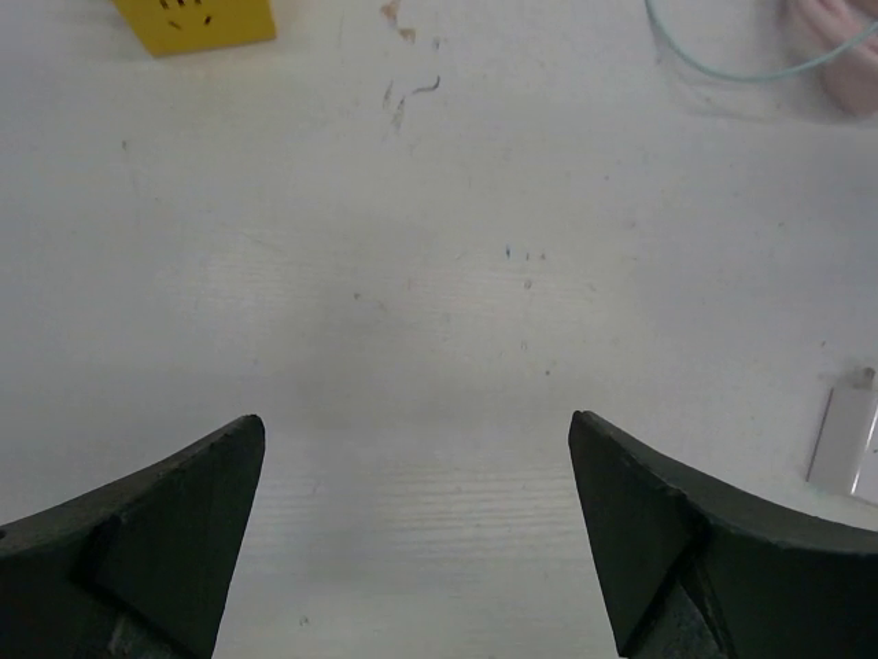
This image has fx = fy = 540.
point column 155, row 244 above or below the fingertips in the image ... above
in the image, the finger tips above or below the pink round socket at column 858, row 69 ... below
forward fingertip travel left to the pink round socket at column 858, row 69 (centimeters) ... 20.1
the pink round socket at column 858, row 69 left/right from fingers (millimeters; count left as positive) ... -221
